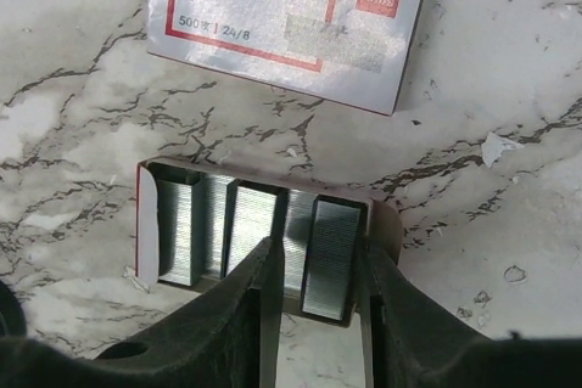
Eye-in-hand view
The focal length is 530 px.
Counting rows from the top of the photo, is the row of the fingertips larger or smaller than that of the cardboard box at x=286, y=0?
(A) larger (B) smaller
A

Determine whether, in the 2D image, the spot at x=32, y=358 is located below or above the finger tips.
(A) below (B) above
A

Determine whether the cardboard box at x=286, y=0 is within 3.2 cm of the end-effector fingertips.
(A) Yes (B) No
B

